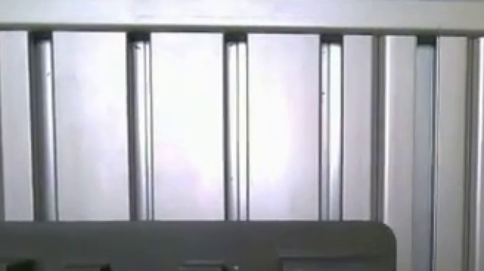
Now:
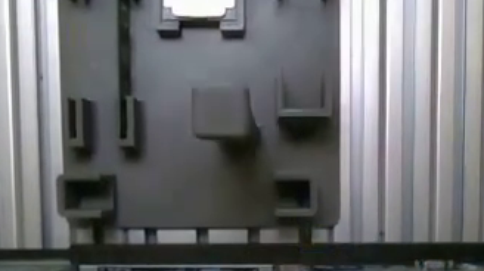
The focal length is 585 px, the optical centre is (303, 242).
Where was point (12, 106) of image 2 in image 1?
out of view
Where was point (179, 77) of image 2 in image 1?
out of view
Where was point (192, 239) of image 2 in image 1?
out of view
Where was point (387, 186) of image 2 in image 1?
out of view
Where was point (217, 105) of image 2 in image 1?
out of view
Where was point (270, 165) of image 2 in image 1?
out of view
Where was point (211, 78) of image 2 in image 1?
out of view
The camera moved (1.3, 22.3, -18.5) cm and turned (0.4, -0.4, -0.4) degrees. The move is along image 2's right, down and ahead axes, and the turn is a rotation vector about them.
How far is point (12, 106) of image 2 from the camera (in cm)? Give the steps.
Match in image 1: out of view, so can't triangulate
Depth by eye ≈ 43.3 cm
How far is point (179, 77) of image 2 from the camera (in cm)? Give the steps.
Match in image 1: out of view, so can't triangulate
Depth by eye ≈ 42.8 cm
